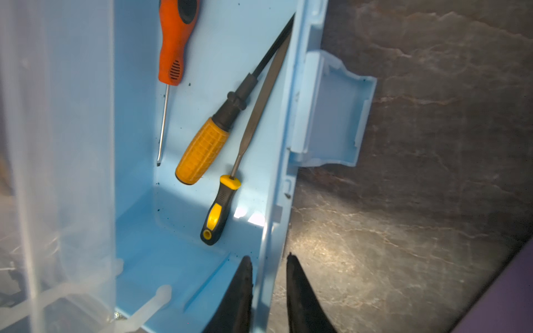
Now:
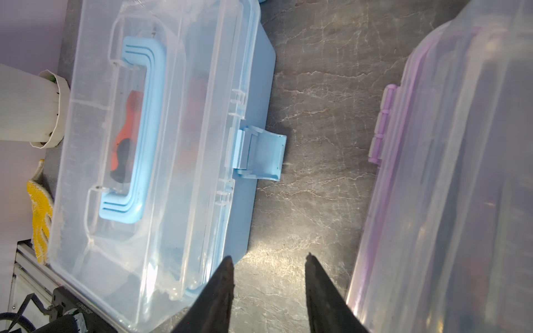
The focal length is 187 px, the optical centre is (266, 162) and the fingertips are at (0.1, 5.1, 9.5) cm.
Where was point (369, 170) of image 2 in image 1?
[508, 230]
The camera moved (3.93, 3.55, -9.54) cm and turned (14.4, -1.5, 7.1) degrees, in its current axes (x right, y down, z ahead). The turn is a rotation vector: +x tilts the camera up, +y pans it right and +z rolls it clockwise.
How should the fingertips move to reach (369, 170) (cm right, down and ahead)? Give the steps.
In image 1: (508, 230)
Lens distortion: small
Corrected for the turn = (508, 230) rotated by (-14.4, 1.5, -7.1) degrees = (562, 256)
Disparity in x = 562 - 369 = 193 px
Pixels from centre = 562 - 266 = 296 px
Depth = (focal length * move right - pixels from centre * move ahead) / disparity = (187 * 3.93 - 296 * (-9.54)) / 193 = (734.91 - (-2823.84)) / 193 = 3558.75 / 193 = 18.4 cm
Right of the camera = (x - centre x) * depth / focal length = (369 - 266) * 18.4 / 187 = 10.1 cm
Down from the camera = (y - centre y) * depth / focal length = (170 - 162) * 18.4 / 187 = 0.8 cm
Offset = (right, down, depth) - fingertips = (10.1, 0.8, 18.4) - (0.1, 5.1, 9.5) = (10.0, -4.3, 8.9) cm
Between the fingers? no
